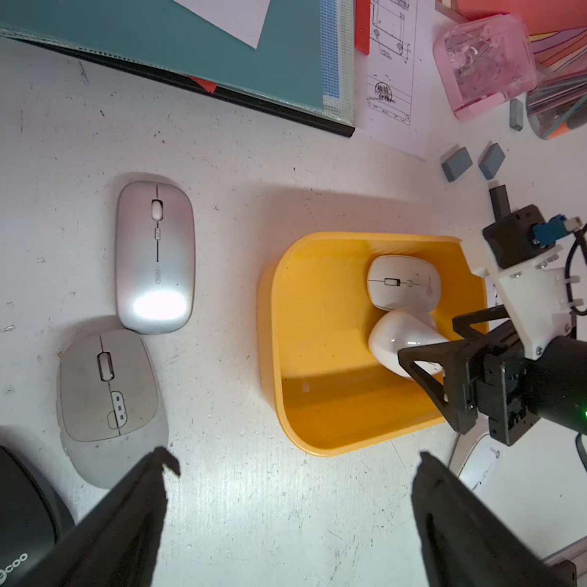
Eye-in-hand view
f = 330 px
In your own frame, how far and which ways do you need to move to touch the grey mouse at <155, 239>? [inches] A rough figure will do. left by 4 inches / up by 0 inches / forward by 7 inches
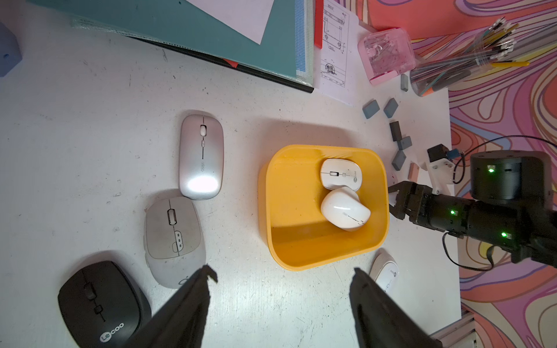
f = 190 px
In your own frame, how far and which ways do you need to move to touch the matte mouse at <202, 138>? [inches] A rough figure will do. left by 4 inches / up by 0 inches / forward by 8 inches
